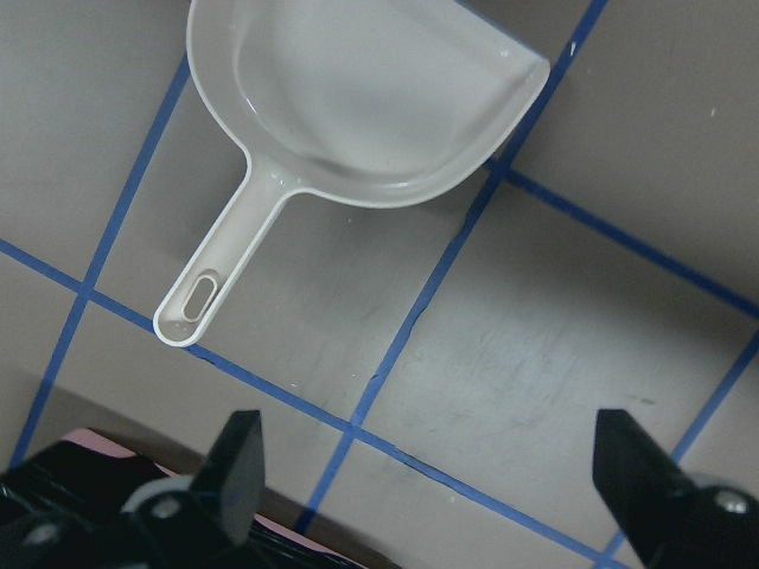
**What's the span of the dustpan handle along its longest direction? Roughly is fine.**
5 inches.

**Does the dustpan handle measure wider than 2.9 inches across? Write 1 for yes and 0 for no.**
0

**In this picture, how far from the camera is the dustpan handle? Roughly is fine.**
14 inches.

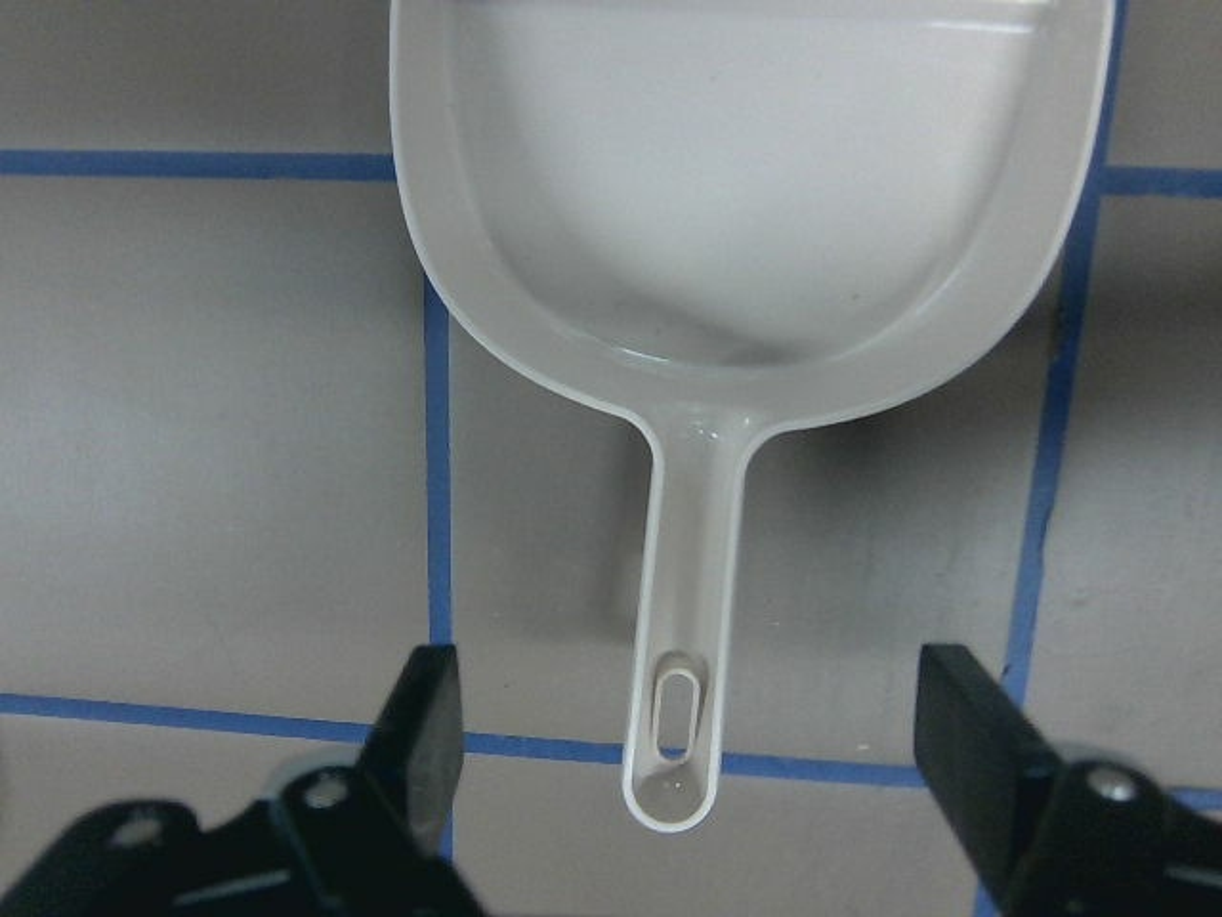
**In this picture, how far from the camera is the dustpan handle? Roughly is fine.**
11 inches.

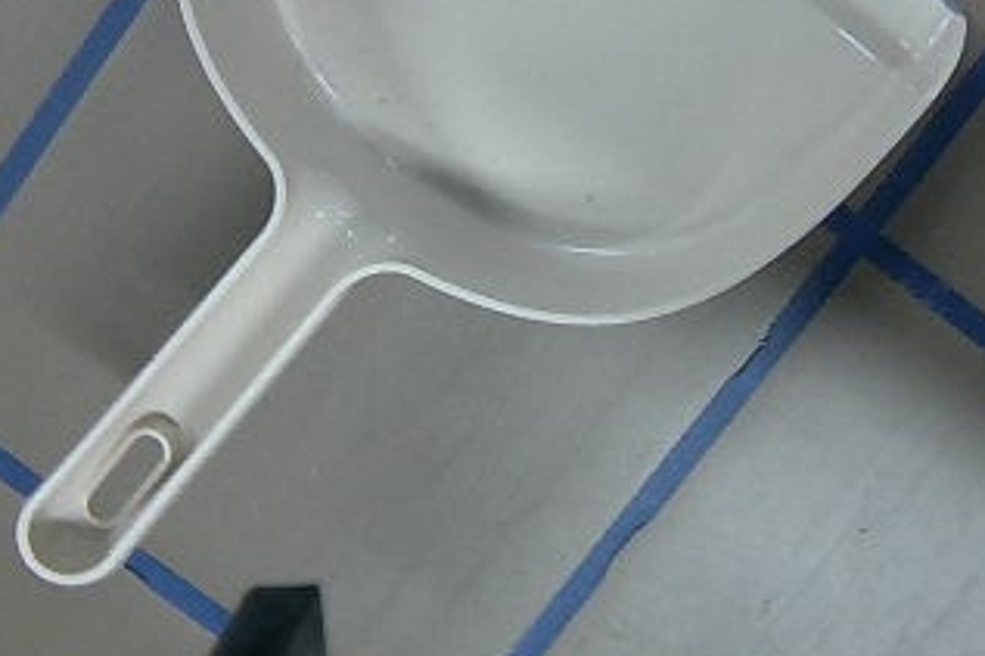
**In this picture, how far from the camera is the dustpan handle? Roughly is fine.**
16 inches.

